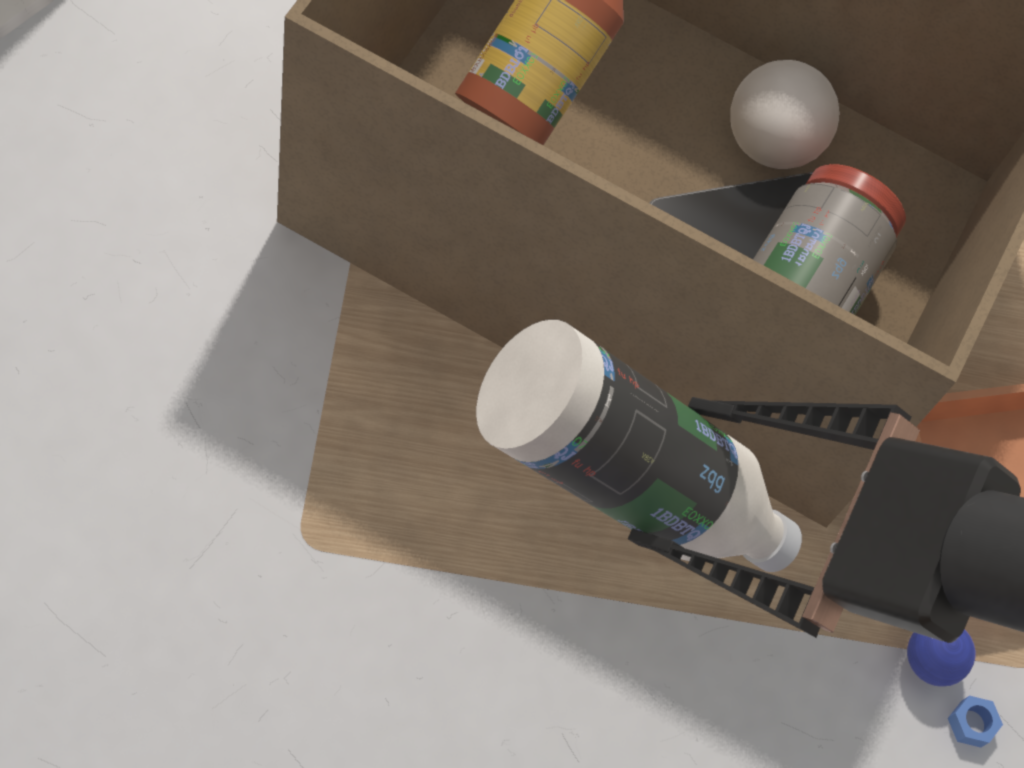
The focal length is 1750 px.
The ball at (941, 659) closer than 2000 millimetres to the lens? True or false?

true

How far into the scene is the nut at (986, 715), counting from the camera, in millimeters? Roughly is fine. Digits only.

1049

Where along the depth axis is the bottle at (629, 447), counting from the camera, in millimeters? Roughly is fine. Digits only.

804

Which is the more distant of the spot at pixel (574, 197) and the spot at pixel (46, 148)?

spot at pixel (46, 148)

